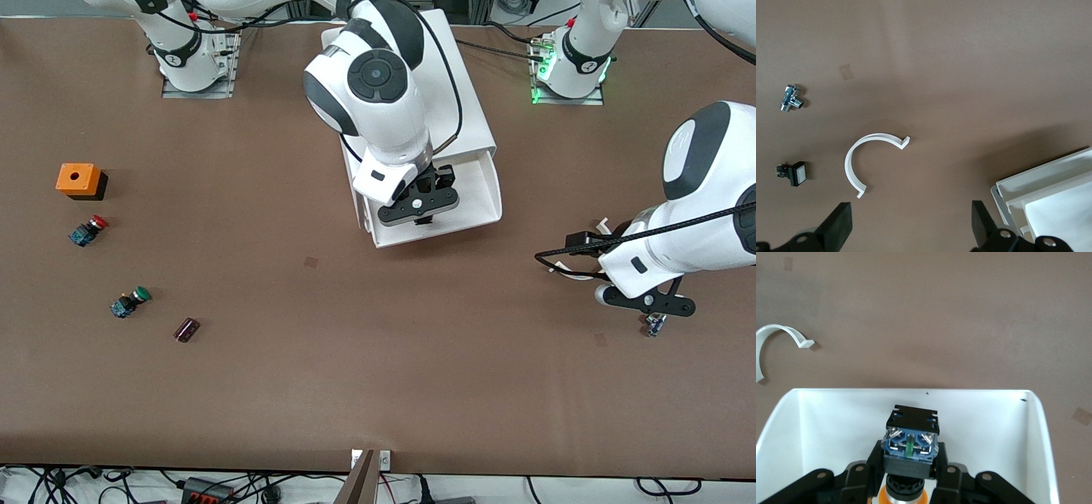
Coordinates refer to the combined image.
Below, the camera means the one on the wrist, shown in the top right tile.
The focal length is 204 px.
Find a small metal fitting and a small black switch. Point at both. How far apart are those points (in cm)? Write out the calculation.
Small metal fitting: pixel (792, 99), depth ≈ 42.4 cm
Small black switch: pixel (792, 173), depth ≈ 46.0 cm
Offset across the image ≈ 16.7 cm
Depth offset = 46.0 - 42.4 = 3.6 cm
Total distance = sqrt(offset across the image^2 + depth offset^2) = sqrt(16.7^2 + 3.6^2) = 17.1 cm
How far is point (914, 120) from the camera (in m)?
0.458
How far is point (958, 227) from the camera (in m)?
0.557
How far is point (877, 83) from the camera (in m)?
0.430
